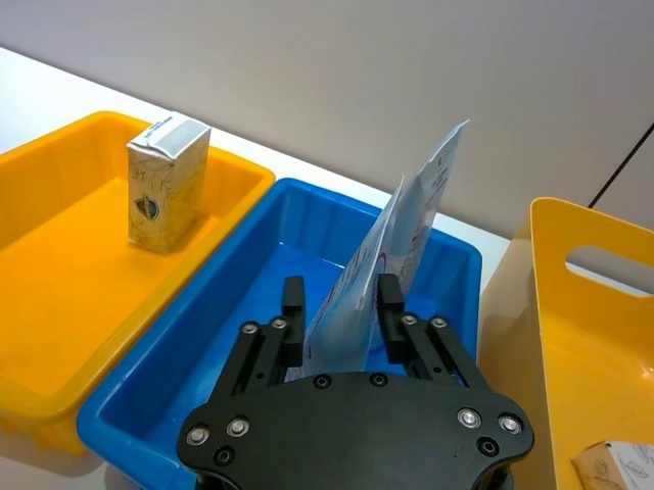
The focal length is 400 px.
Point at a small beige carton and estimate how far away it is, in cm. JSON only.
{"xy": [167, 184], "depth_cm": 27.6}
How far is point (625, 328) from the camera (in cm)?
34.9
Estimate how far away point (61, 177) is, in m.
0.326
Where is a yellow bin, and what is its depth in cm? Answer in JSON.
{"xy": [61, 255], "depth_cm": 30.8}
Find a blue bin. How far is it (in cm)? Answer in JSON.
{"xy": [219, 305], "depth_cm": 27.3}
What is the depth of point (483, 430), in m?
0.103
